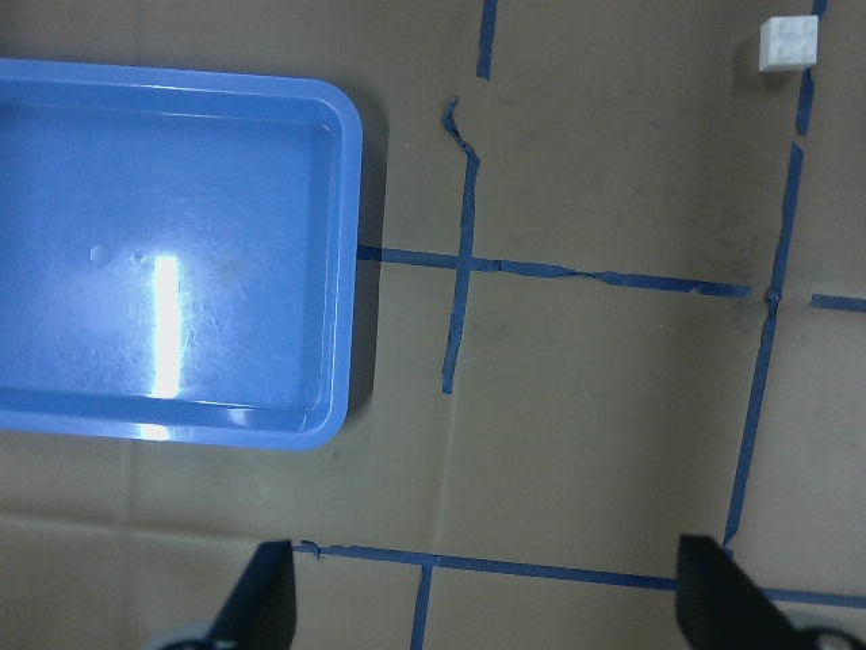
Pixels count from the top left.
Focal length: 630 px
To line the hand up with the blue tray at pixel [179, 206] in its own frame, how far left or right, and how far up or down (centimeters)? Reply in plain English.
The sideways and vertical offset from the gripper's axis to the blue tray at pixel [179, 206] is 20.5 centimetres left and 11.8 centimetres up.

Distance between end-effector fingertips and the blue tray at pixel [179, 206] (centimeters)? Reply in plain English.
Straight-line range from the fingertips to the blue tray: 39.9 centimetres.

